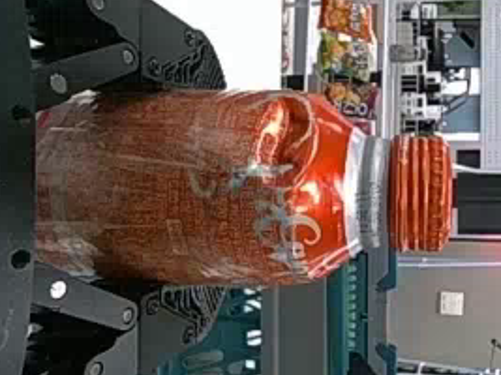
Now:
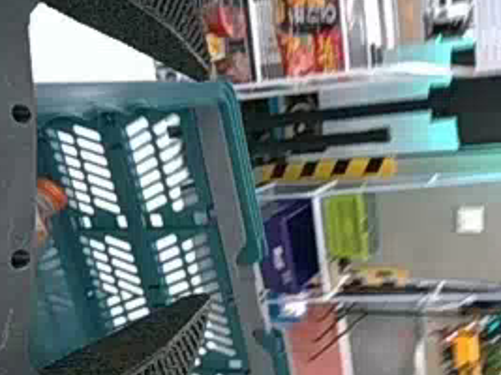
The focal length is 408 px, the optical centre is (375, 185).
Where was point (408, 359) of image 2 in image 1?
out of view
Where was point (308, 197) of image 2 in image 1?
hidden
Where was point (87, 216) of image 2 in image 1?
hidden
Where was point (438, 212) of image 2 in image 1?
[426, 294]
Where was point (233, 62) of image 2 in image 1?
hidden
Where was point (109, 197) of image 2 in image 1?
hidden
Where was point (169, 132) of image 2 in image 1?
hidden
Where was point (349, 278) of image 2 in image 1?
hidden
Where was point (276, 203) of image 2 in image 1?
hidden
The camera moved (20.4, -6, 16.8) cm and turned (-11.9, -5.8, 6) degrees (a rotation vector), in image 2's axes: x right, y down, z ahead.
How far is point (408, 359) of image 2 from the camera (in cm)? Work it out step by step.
Same point in image 1: out of view, so can't triangulate
Depth by eye: about 360.8 cm
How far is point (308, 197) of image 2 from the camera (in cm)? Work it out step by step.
Same point in image 1: hidden, so can't triangulate
Depth by eye: about 201.7 cm
